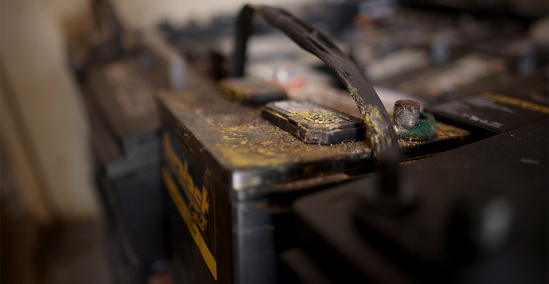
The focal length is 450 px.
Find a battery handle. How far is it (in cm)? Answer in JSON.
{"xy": [336, 63], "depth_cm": 29.9}
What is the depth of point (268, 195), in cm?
26.1
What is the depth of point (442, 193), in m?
0.23
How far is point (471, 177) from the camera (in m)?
0.25
